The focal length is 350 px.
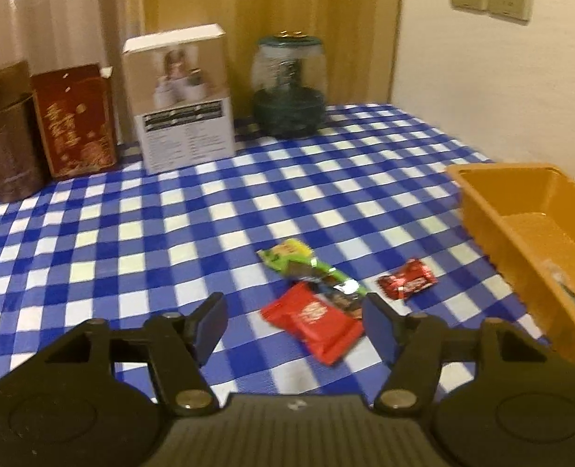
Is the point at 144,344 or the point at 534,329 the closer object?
the point at 144,344

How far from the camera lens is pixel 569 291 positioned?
0.24m

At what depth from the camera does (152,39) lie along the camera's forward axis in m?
0.39

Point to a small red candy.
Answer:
(405, 282)

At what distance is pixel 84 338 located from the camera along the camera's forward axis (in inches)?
3.19

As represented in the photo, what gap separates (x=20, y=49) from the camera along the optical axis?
35.87 inches

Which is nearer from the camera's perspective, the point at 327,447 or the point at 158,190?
the point at 327,447

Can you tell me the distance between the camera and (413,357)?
75 millimetres

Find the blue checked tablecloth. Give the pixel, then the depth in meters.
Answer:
(118, 236), 0.362 meters

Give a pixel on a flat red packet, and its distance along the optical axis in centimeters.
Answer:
(312, 323), 25.2 centimeters

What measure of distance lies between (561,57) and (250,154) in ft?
1.64

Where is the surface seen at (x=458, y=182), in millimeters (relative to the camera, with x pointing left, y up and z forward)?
(-180, 53, 334)

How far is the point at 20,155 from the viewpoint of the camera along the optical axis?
38.2 cm

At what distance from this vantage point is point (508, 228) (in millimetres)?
270

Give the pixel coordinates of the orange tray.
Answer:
(515, 194)

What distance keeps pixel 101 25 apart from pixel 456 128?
1260 mm

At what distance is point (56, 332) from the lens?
251 mm

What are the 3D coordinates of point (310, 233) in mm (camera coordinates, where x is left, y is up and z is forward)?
(-25, 1, 373)

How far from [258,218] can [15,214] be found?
0.35 meters

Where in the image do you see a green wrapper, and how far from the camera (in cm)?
(300, 262), 28.7 cm

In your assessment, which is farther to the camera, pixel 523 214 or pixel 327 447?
pixel 523 214

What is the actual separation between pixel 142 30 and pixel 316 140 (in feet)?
1.13
